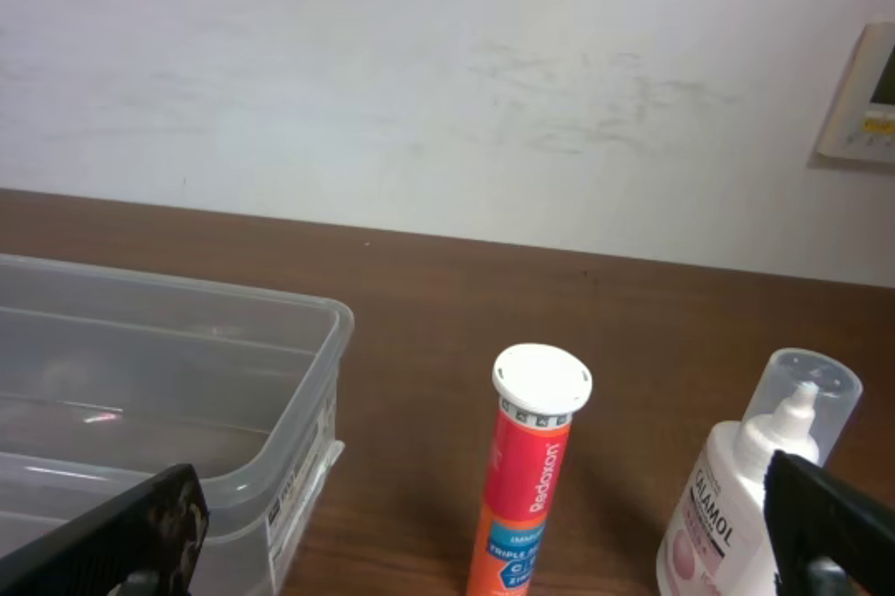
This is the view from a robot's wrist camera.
Question: Determine if the tube @ [526, 480] is positioned left of the end effector. Answer yes or no.
Answer: no

Question: how far forward along the approach axis is the tube @ [526, 480] relative to the finger tips
Answer in inches.
Answer: 3.1 inches

